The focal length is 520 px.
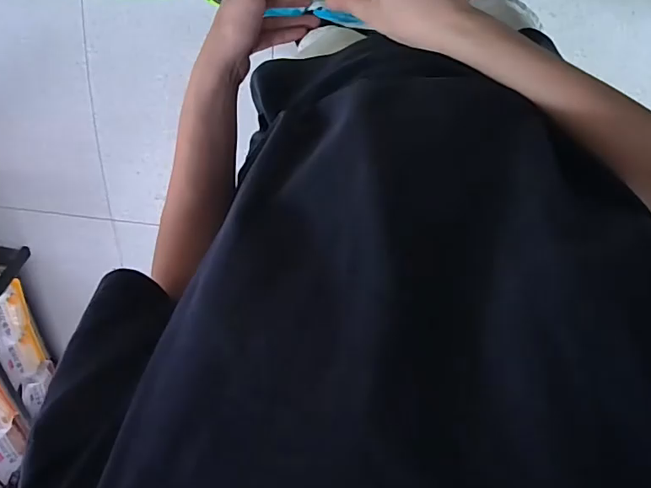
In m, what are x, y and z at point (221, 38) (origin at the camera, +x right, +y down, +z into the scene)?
(-0.092, -0.173, 0.412)

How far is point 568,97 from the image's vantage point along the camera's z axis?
1.094 ft

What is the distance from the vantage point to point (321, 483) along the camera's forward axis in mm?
183

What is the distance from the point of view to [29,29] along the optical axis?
143.9 cm

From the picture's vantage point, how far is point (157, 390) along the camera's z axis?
240mm

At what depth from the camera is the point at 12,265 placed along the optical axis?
1.951 m

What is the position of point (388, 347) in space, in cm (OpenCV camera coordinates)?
(2.6, 4.5, 21.9)

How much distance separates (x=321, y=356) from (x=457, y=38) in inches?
10.31

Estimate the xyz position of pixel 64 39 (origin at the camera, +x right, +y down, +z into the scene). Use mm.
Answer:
(-868, -633, 1432)

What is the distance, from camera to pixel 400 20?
37.5 cm

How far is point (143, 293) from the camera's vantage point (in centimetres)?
36.4

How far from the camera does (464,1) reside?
357 millimetres

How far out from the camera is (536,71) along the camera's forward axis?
0.341 meters

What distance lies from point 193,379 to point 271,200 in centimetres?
12.3
